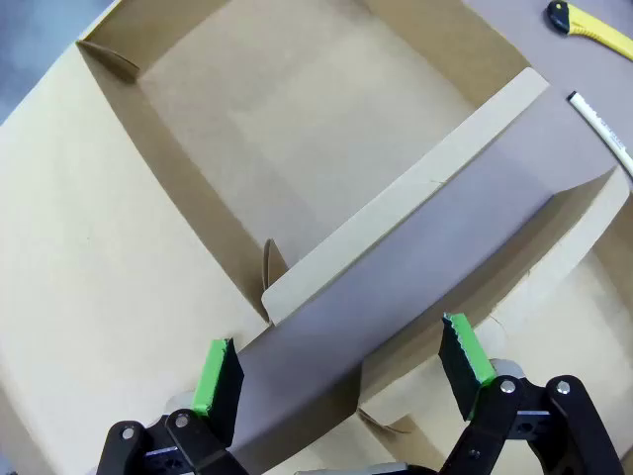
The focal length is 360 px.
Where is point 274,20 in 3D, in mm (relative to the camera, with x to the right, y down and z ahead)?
(-35, -183, 256)

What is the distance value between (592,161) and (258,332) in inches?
10.81

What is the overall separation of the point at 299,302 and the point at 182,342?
6.0cm

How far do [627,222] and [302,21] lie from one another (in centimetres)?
27.5

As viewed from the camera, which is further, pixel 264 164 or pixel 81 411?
pixel 264 164

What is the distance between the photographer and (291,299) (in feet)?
0.504

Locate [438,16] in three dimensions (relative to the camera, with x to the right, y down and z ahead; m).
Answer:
(0.076, -0.140, 0.182)

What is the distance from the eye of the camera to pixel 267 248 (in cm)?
22.7

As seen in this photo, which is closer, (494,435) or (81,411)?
(494,435)

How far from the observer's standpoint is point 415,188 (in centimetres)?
14.9

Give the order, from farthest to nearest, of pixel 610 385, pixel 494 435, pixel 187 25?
pixel 187 25, pixel 610 385, pixel 494 435

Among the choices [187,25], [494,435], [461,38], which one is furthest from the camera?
[187,25]

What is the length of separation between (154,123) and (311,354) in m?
0.204

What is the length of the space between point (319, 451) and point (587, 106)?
0.317 meters

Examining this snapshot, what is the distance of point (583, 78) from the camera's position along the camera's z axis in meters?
0.223

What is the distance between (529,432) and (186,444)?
0.097 meters

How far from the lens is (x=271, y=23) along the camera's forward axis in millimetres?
256

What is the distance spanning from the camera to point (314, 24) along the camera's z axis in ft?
0.825

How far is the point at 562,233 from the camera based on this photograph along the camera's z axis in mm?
140

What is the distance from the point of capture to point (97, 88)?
17.9cm

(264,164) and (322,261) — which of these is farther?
(264,164)

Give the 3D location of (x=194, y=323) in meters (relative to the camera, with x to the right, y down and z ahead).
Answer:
(-0.057, 0.037, 0.158)

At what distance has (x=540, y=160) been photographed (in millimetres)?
227
